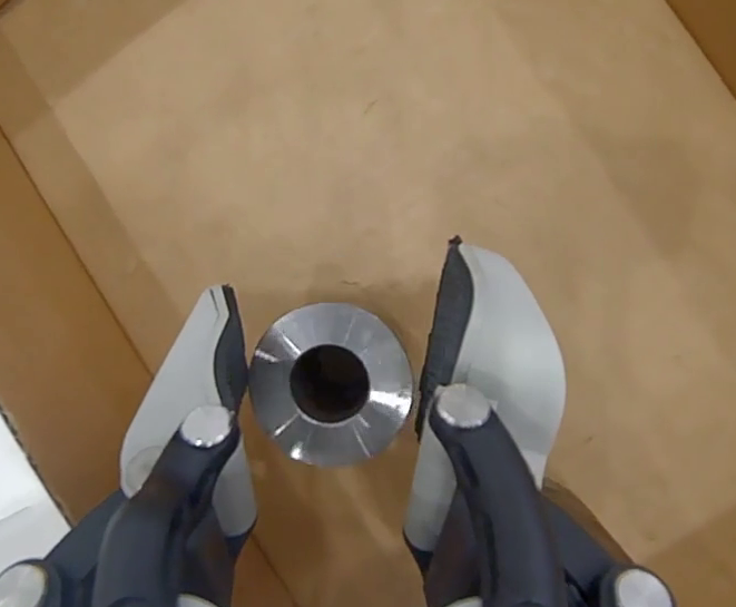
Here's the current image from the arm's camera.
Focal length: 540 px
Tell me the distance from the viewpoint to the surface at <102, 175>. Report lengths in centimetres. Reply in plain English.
17.3 cm from the camera.
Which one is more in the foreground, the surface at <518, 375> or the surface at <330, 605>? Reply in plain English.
The surface at <518, 375> sits closer.
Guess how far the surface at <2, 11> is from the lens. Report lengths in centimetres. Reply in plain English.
17.3 cm.
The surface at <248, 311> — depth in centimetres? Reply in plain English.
17.0 cm or so.
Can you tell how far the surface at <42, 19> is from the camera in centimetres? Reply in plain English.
About 17.3 cm from the camera.
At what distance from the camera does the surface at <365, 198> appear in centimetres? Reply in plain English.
Somewhere near 16.6 cm.
